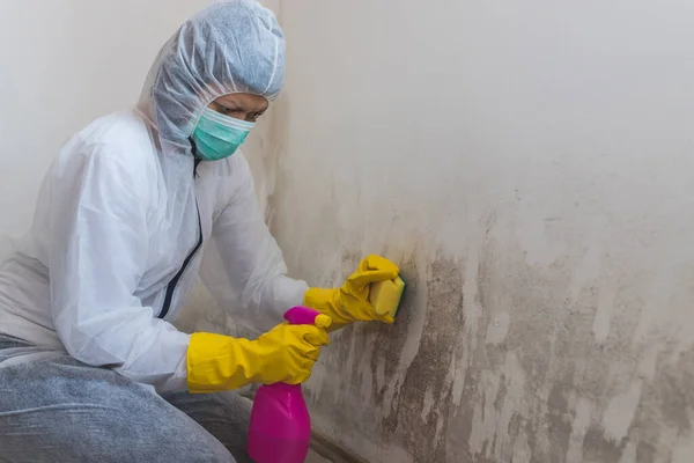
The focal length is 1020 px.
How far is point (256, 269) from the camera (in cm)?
204.3
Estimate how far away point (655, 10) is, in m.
1.530
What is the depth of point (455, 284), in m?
1.838
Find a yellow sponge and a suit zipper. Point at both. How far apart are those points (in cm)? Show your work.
Yellow sponge: pixel (386, 295), depth ~ 188.8 cm
Suit zipper: pixel (182, 269), depth ~ 191.0 cm
Gap across the image ~ 38.4 cm
Depth gap = 191.0 - 188.8 = 2.2 cm
Distance = sqrt(gap across the image**2 + depth gap**2) = sqrt(38.4**2 + 2.2**2) = 38.5 cm
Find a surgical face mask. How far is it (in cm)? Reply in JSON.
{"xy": [219, 136], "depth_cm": 177.4}
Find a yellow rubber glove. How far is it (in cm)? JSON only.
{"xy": [255, 357], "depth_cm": 172.8}
